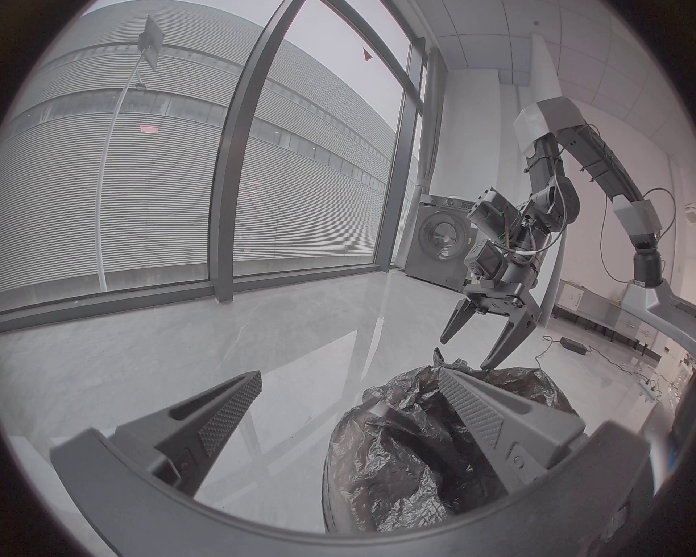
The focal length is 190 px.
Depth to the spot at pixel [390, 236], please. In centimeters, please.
~175.0 centimeters
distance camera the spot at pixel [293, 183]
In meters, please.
~0.916 meters
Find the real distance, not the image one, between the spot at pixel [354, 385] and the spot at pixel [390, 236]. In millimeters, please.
~1532 millimeters
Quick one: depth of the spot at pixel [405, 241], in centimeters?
~189.3 centimeters
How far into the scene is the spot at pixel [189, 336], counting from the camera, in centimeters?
~43.9 centimeters
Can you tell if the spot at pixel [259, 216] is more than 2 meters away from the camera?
No
